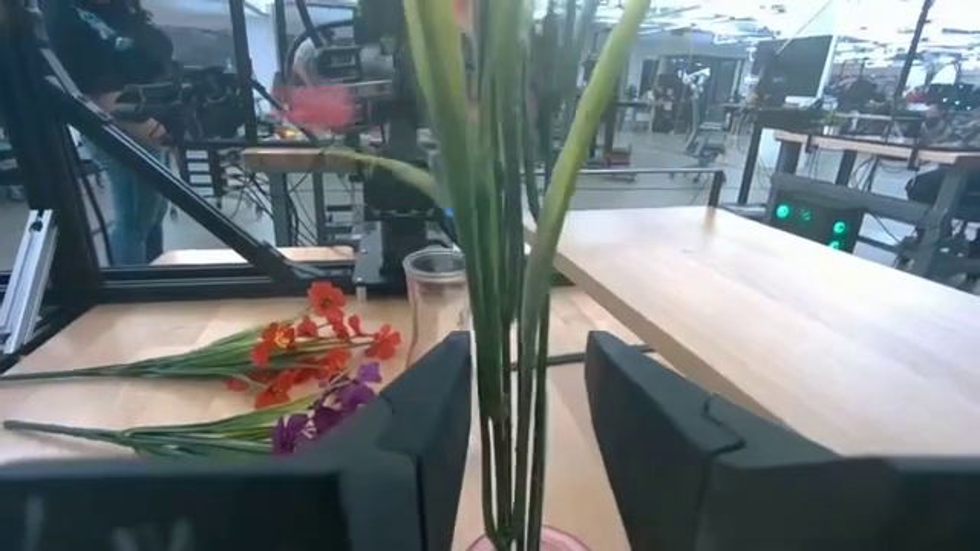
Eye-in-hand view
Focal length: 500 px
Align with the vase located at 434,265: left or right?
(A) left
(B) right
(A)
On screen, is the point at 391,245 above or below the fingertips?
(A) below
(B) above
(B)
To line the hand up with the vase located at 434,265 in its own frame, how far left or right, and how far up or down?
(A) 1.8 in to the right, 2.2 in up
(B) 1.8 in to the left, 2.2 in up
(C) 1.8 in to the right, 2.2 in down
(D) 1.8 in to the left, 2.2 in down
(D)
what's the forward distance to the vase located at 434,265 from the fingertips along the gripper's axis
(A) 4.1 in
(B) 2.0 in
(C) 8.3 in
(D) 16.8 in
(C)
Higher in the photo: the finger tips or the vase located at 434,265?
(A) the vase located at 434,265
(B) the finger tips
(A)
